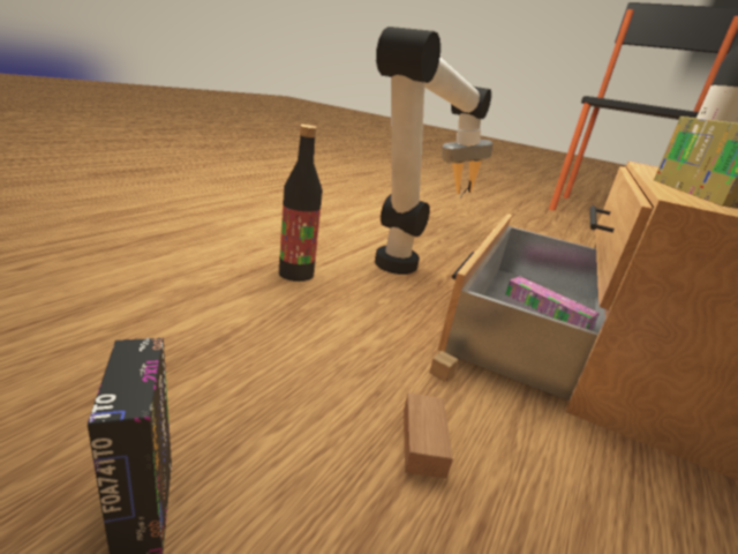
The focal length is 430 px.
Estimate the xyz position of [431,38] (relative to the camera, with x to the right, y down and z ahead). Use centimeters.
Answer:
(10.5, -39.6, 71.0)

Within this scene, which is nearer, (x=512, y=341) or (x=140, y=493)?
(x=140, y=493)

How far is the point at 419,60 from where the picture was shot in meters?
0.705

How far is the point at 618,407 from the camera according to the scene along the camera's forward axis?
0.588 m

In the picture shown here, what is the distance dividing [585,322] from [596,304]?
0.163 m

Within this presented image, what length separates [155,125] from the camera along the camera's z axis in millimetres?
2318

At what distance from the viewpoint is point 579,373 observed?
2.015ft

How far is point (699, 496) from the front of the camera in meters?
0.517

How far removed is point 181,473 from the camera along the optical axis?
0.443 m

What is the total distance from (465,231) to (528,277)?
0.371 m

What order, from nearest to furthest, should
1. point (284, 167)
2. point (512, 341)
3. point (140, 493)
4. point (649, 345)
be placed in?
point (140, 493), point (649, 345), point (512, 341), point (284, 167)

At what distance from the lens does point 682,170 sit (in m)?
0.595

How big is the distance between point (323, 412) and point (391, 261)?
1.580 ft

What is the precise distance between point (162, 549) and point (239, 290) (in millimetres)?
498

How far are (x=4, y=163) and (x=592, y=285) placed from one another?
1.707m

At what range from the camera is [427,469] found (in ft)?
1.576

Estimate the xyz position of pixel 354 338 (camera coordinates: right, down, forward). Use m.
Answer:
(-0.024, 0.104, 0.718)

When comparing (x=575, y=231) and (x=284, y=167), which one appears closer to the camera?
(x=575, y=231)

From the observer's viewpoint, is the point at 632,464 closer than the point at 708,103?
Yes

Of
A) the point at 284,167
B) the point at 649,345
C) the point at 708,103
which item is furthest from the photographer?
the point at 284,167

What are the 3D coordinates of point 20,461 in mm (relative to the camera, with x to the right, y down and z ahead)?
(-351, 185, 429)

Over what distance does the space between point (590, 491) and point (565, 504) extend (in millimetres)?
46

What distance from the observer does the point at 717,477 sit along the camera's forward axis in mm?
551
